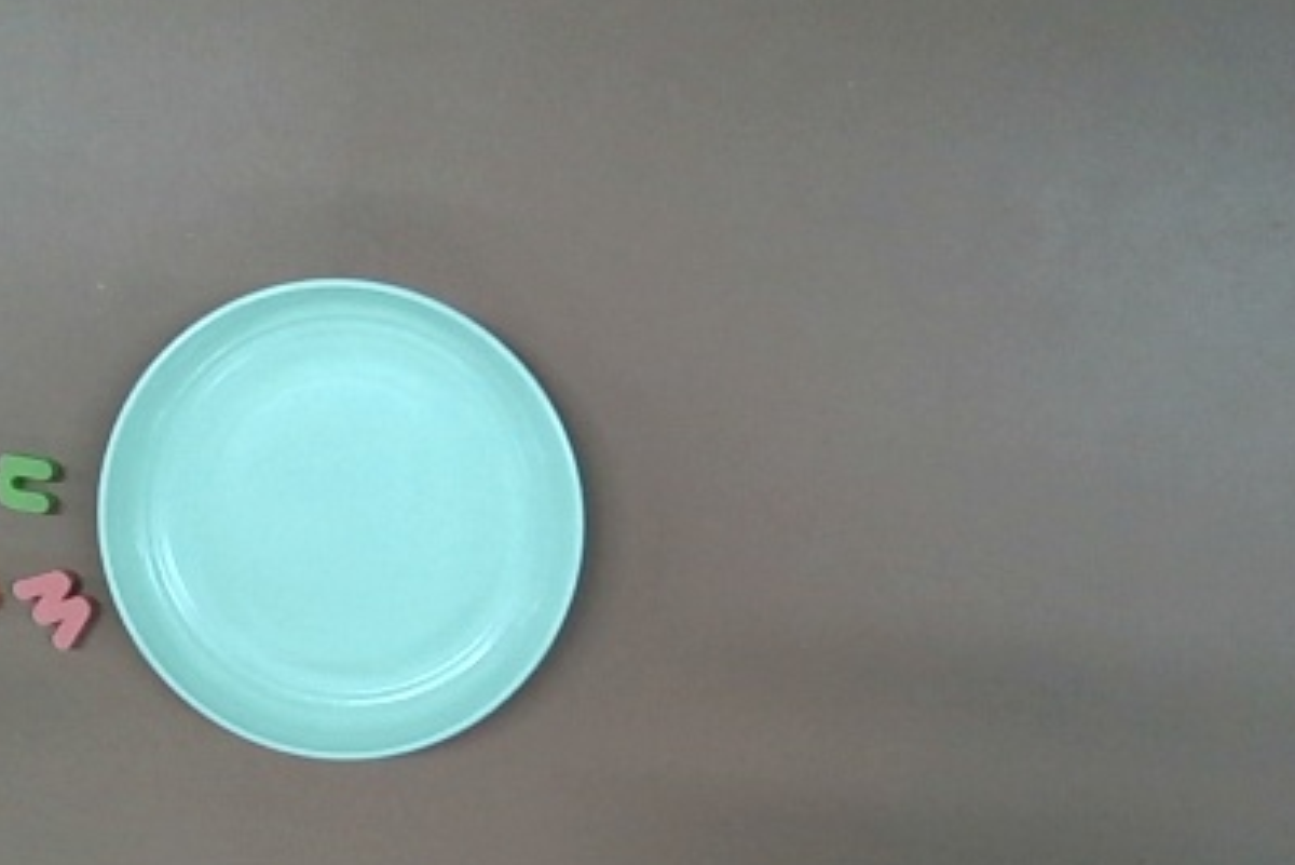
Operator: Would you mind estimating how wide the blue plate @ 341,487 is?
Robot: 19.7 cm
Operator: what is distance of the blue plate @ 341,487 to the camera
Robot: 52.8 cm
